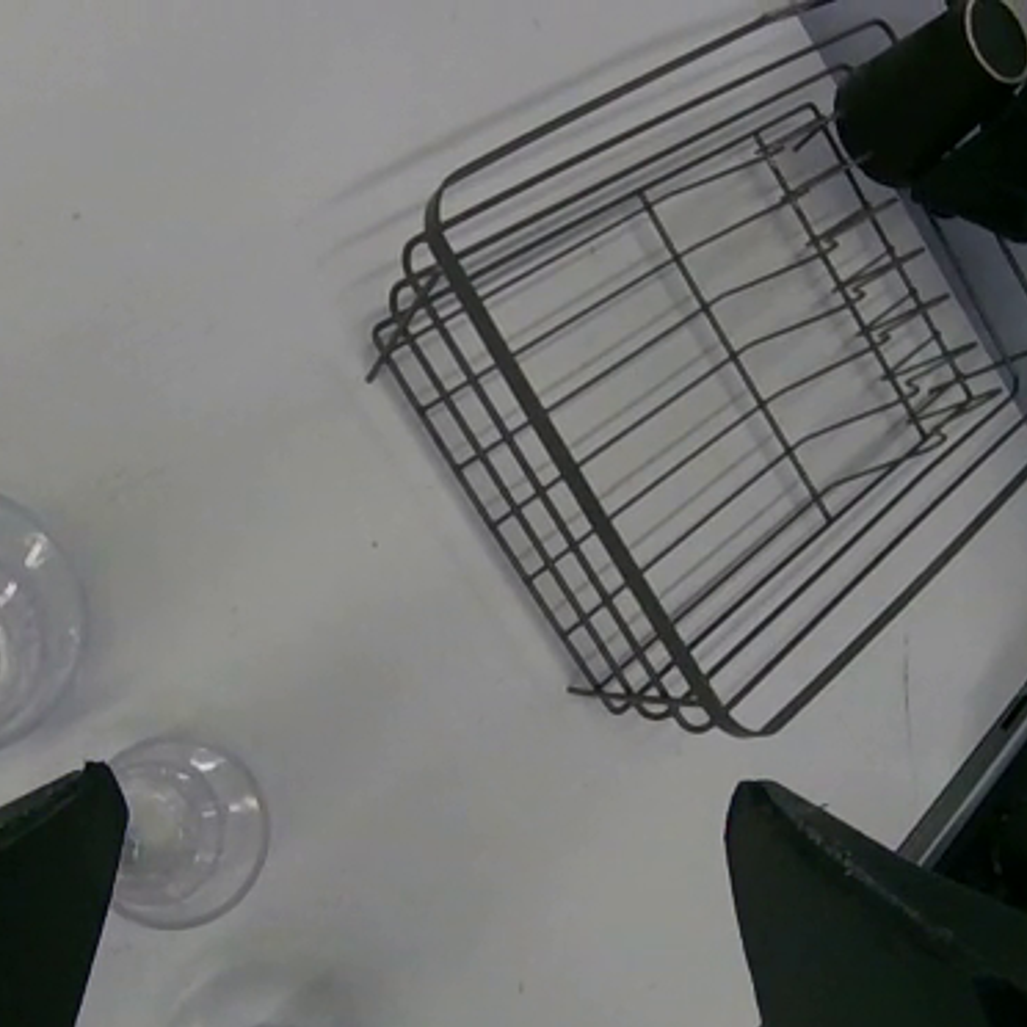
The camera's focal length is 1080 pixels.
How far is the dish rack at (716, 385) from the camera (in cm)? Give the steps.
Actual size ~ 35.4 cm
Edge pixels: (521, 135), (932, 575)
Size in the image = sqrt((932 - 521)**2 + (575 - 135)**2) = 602 px
Depth = focal length * actual size / size in the image = 1080 * 35.4 / 602 = 63.5 cm
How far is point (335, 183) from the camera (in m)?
0.505
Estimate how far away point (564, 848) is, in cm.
51.0
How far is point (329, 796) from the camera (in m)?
0.458
